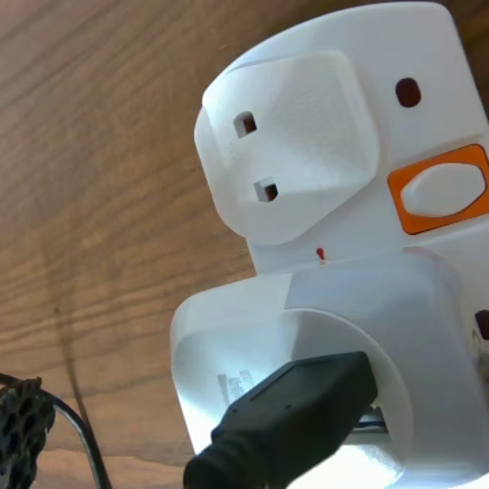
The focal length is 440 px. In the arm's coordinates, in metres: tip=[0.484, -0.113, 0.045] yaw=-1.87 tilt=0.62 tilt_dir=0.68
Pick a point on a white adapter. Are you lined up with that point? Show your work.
White adapter: at (349, 151)
Spot straight below the gripper: (243, 404)
Error right in the picture ≈ 0.013 m
Error up in the picture ≈ 0.055 m
Picture right, in the arm's axes = (cos(yaw), sin(yaw)) = (cos(-1.87), sin(-1.87)) = (-0.295, -0.956)
Picture up, in the arm's axes = (-sin(yaw), cos(yaw)) = (0.956, -0.295)
Move = error right × picture right + error up × picture up = 0.013 × (-0.295, -0.956) + 0.055 × (0.956, -0.295) = (0.049, -0.029) m
New position = tip + move = (0.484, -0.113) + (0.049, -0.029) = (0.533, -0.142) m
Distance to move = √(0.049² + (-0.029)²) = 0.057 m
Lined up (within 0.02 m)? 0.057 ≥ 0.02, so no
